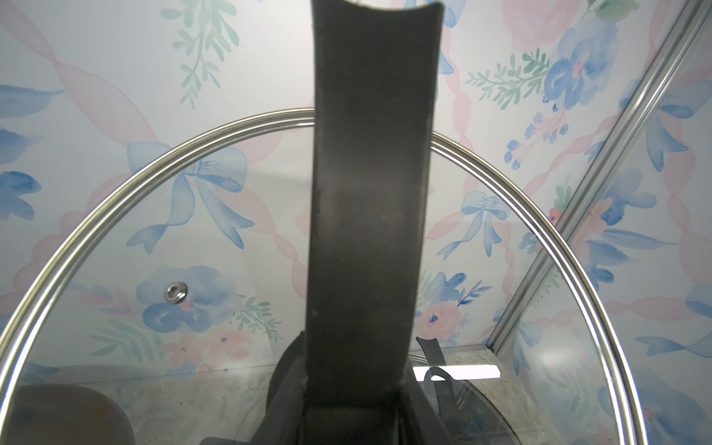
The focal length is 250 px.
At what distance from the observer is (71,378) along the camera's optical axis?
0.419 meters

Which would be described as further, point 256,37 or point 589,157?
point 589,157

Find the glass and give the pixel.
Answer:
(191, 251)

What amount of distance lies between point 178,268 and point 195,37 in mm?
309

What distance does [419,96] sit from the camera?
2.72 inches

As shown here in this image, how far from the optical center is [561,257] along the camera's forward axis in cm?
17.9

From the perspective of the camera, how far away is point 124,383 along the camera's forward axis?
431 mm

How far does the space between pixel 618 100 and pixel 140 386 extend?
1.063m

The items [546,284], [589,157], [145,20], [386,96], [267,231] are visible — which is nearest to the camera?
[386,96]

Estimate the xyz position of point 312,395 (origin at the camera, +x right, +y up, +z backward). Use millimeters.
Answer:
(-12, -49, -77)

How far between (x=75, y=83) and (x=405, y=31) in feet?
1.335

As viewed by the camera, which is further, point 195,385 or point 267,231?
point 195,385

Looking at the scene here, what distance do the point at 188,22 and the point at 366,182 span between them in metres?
0.361

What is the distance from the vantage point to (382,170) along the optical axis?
0.236 ft

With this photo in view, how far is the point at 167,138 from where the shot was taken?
12.95 inches

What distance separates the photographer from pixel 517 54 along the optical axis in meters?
0.421

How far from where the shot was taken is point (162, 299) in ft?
1.360

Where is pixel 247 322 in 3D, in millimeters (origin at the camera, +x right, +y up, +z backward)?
(-202, -174, -484)
